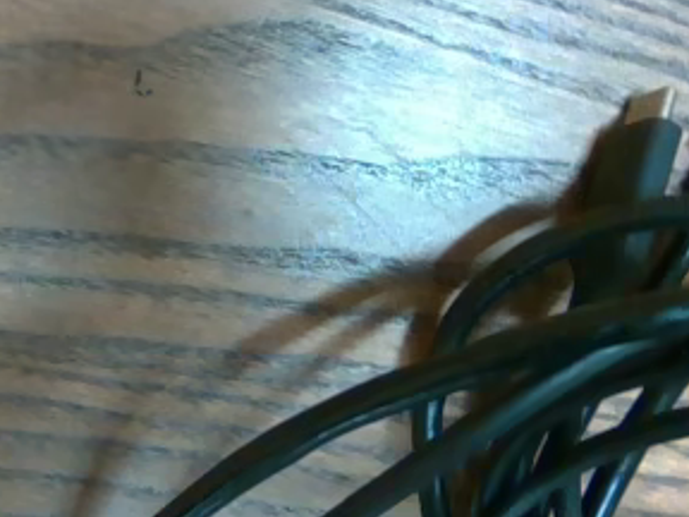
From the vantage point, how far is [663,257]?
0.437 ft

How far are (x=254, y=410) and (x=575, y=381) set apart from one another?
5.1 cm

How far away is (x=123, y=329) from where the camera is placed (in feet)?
0.412

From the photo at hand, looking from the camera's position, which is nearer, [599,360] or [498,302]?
[599,360]

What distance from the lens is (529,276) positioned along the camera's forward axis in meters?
0.128

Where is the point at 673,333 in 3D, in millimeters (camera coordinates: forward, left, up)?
(105, -42, -10)

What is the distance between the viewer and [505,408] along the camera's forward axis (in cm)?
11.2

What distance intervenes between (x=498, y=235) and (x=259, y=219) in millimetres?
40

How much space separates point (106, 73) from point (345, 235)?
0.152 feet

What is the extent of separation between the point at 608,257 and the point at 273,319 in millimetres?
54

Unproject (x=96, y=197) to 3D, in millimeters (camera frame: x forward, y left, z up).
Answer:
(124, 40, 10)

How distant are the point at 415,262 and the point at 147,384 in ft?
0.162

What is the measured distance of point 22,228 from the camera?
0.122 m

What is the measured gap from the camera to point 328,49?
0.420ft

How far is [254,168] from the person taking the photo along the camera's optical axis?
0.128 meters

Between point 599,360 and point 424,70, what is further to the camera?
point 424,70

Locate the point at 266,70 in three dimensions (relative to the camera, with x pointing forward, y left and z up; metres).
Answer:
(0.127, 0.013, 0.030)

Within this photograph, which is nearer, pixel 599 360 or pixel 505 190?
pixel 599 360

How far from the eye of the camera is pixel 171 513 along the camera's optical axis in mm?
116

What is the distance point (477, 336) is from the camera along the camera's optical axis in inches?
5.26

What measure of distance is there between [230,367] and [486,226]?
49 mm
